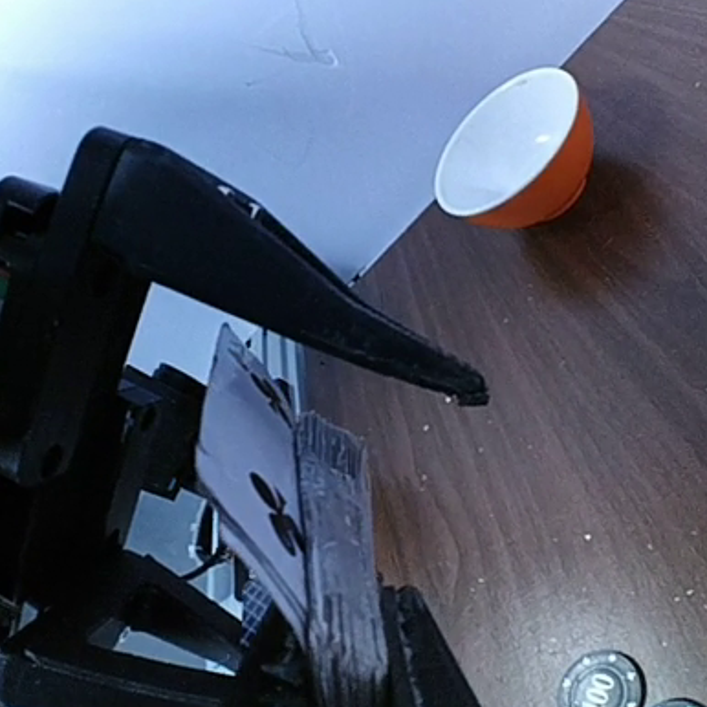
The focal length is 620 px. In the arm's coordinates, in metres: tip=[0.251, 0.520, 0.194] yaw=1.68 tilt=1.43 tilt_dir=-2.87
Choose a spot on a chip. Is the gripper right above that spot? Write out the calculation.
Chip: pixel (599, 691)
Where the gripper would land: (348, 614)
Error right in the picture ≈ -0.047 m (as if seen from straight overhead; perspective puts the point's pixel right of the landing spot)
Error up in the picture ≈ 0.020 m (as if seen from straight overhead; perspective puts the point's pixel below the landing spot)
Picture right, in the arm's axes = (cos(yaw), sin(yaw)) = (cos(1.68), sin(1.68)) = (-0.109, 0.994)
Picture up, in the arm's axes = (-sin(yaw), cos(yaw)) = (-0.994, -0.109)
Move = error right × picture right + error up × picture up = -0.047 × (-0.109, 0.994) + 0.020 × (-0.994, -0.109) = (-0.015, -0.049) m
Target = tip + move = (0.251, 0.520) + (-0.015, -0.049) = (0.236, 0.471) m
Length of the move = √((-0.015)² + (-0.049)²) = 0.051 m
Lined up (within 0.02 m)? 0.051 ≥ 0.02, so no
